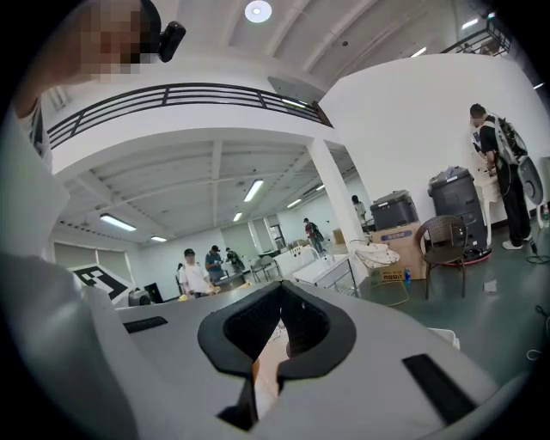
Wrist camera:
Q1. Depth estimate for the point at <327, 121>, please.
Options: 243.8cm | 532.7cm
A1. 243.8cm

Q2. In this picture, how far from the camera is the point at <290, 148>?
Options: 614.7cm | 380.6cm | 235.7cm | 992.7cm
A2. 235.7cm

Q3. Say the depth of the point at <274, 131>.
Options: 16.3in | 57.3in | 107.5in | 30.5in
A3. 57.3in

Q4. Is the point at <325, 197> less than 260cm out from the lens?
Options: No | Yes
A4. No

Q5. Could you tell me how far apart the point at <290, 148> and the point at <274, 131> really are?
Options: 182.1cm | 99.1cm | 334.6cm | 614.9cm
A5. 99.1cm

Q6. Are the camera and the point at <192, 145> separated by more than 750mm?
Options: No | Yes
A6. Yes

